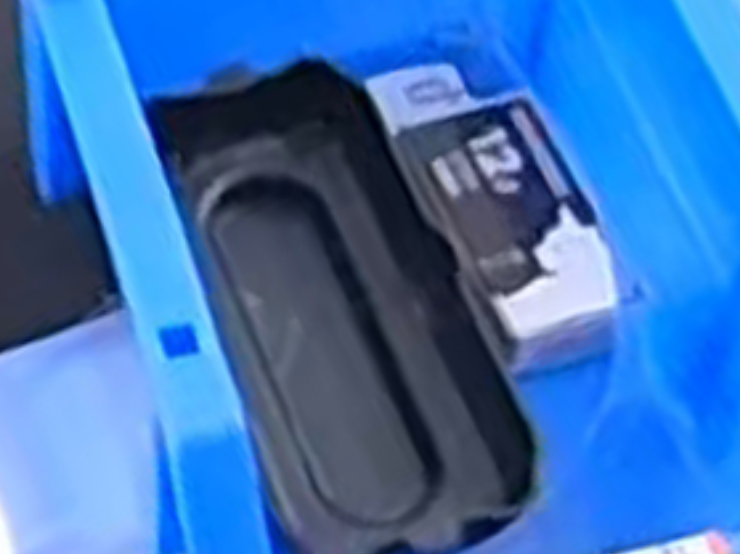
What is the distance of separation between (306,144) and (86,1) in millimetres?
72

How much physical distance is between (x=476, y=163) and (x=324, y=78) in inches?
1.42

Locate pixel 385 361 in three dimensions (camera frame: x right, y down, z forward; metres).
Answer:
(0.003, 0.017, 0.429)

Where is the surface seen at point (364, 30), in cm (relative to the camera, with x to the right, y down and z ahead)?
(-0.1, -5.3, 46.2)

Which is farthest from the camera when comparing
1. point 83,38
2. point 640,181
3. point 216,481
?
point 640,181

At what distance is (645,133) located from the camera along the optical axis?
419 mm

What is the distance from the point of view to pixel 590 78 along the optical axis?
1.426 feet

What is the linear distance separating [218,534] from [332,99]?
0.125 metres

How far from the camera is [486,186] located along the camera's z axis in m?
0.443

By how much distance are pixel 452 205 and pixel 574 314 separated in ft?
0.117

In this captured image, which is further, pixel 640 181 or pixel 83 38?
pixel 640 181

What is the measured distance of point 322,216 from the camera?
0.439 metres

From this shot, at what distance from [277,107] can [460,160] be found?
0.039 meters

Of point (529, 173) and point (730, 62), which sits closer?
point (730, 62)

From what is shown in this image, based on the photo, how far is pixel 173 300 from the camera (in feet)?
1.144

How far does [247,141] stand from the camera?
0.443m

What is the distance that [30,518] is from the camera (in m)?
0.483

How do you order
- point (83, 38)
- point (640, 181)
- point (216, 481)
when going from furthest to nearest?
point (640, 181) > point (83, 38) > point (216, 481)

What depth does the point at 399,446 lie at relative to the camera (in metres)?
0.419

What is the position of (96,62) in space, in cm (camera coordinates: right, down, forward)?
(-4.9, -3.9, 37.8)

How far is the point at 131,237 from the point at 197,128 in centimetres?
9.4

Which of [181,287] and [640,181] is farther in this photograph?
[640,181]

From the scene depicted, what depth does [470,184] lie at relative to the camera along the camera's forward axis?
17.44 inches
